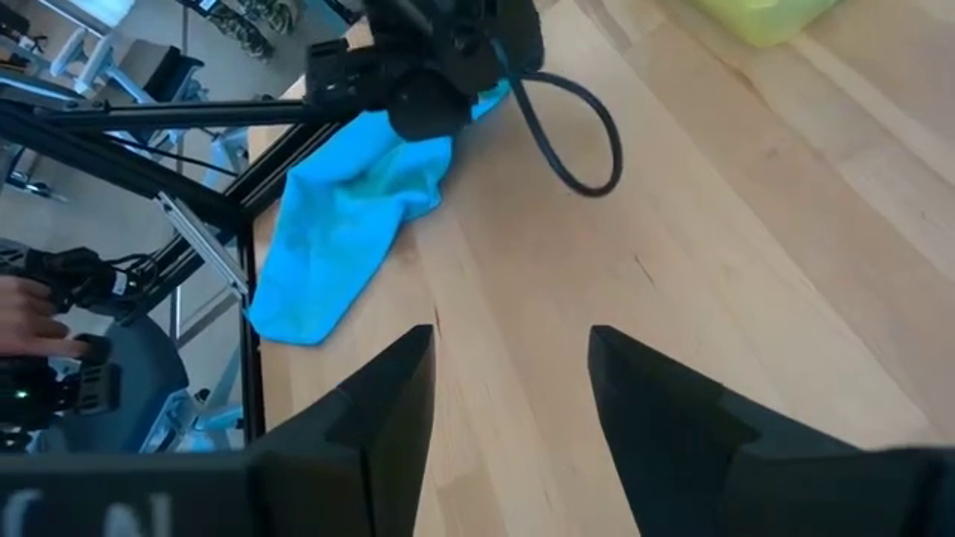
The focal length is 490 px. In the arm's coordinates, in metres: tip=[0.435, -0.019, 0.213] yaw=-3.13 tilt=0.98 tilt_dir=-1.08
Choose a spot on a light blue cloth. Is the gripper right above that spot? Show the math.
Light blue cloth: at (363, 187)
Spot straight below the gripper: (718, 444)
Offset right in the picture ≈ -0.283 m
Offset up in the picture ≈ 0.271 m
Picture right, in the arm's axes = (cos(yaw), sin(yaw)) = (cos(-3.13), sin(-3.13)) = (-1.000, -0.012)
Picture up, in the arm's axes = (-sin(yaw), cos(yaw)) = (0.012, -1.000)
Move = offset right · picture right + offset up · picture up = -0.283 · (-1.000, -0.012) + 0.271 · (0.012, -1.000) = (0.286, -0.268) m
New position = tip + move = (0.435, -0.019) + (0.286, -0.268) = (0.721, -0.287) m
Distance to move = √(0.286² + (-0.268)²) = 0.392 m
Lined up (within 0.02 m)? 0.392 ≥ 0.02, so no
